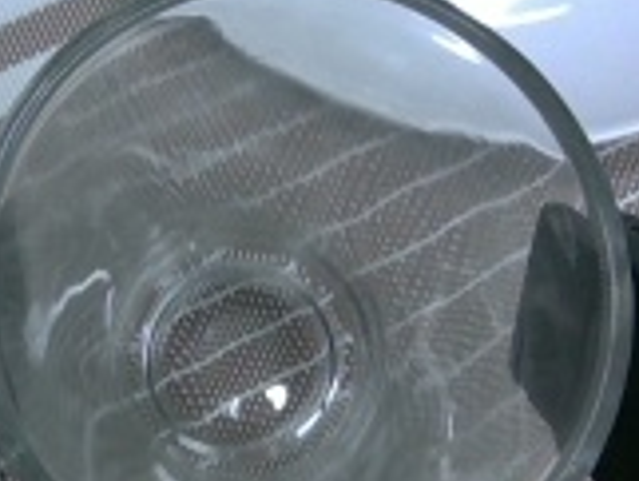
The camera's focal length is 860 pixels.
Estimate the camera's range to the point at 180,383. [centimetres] About 18.1 cm.
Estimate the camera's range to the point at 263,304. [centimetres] About 18.5 cm.
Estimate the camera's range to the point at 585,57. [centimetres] About 21.8 cm.
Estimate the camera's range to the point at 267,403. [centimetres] About 18.2 cm.
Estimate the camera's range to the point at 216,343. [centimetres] About 18.3 cm.
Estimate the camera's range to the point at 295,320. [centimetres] About 18.5 cm.
